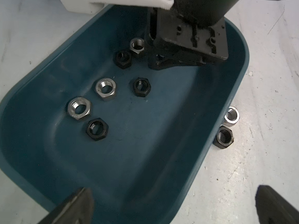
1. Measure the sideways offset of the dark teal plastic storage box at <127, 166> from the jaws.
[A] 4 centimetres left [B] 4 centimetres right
[A] 4 centimetres left
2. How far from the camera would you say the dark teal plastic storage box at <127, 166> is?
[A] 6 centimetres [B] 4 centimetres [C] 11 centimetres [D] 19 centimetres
[D] 19 centimetres
